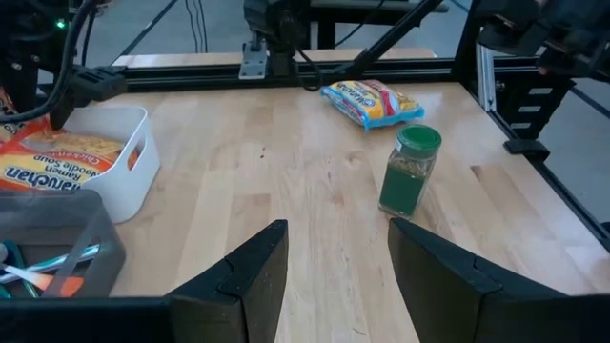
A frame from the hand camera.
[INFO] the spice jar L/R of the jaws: Right
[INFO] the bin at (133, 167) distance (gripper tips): 0.332 m
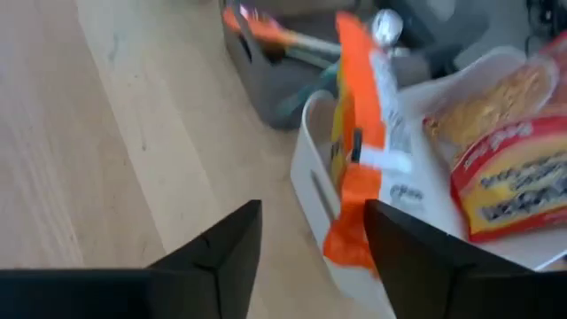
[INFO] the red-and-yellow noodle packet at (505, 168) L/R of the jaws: Right
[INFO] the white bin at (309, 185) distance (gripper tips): 0.084 m
